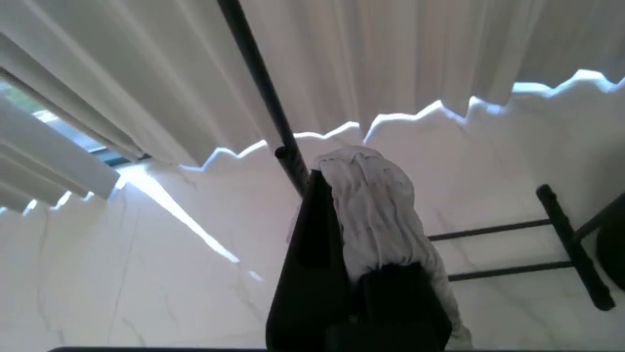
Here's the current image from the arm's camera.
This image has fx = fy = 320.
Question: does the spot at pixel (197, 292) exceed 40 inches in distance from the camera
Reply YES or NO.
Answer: YES

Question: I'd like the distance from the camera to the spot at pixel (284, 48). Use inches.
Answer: about 43.3 inches

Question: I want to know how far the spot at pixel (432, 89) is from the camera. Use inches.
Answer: about 51.5 inches

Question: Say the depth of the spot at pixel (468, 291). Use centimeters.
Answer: about 102.2 centimeters

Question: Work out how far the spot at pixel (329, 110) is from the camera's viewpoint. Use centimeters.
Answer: about 137.2 centimeters

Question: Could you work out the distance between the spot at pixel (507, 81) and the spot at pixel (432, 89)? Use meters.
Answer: about 0.275 meters

